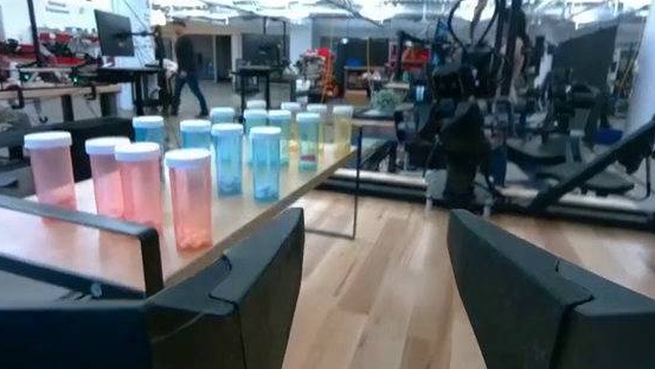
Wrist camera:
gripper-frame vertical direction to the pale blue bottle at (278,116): Down.
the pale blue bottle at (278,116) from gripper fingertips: 35 cm.
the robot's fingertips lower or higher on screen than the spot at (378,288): Higher.
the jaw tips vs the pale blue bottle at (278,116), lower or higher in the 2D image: Lower.
